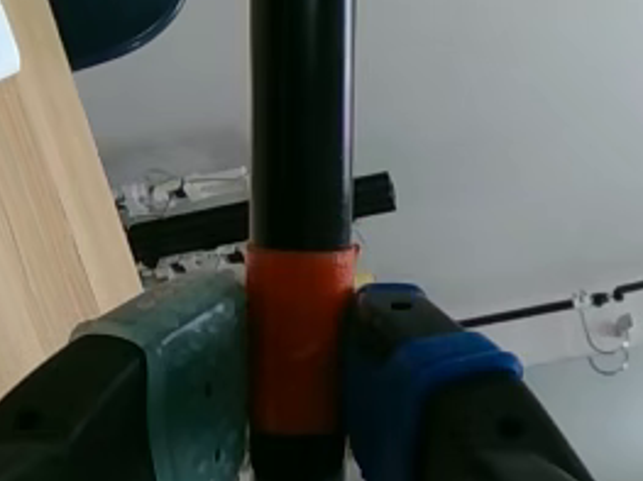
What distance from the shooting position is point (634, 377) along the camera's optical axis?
2.602 meters

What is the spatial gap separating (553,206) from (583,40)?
1.882ft

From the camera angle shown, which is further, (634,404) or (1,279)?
(634,404)

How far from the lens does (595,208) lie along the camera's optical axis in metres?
2.371

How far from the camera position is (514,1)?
5.835 ft

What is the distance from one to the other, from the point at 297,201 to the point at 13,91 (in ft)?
1.566

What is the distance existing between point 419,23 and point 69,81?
127.4 cm

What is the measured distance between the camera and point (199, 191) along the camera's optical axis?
1982 millimetres

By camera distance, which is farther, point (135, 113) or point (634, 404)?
point (634, 404)

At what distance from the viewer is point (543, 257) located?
8.373 ft

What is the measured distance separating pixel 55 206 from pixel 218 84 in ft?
4.519

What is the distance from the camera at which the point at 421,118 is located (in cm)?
204.1

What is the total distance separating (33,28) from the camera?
591 millimetres

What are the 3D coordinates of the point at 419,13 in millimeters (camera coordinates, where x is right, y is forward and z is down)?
(183, 1792, -421)

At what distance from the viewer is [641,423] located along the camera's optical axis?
8.317 feet

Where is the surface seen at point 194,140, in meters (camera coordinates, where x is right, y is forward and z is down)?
(-0.264, 2.045, -0.208)

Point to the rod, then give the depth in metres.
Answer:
(304, 1), 0.114 metres
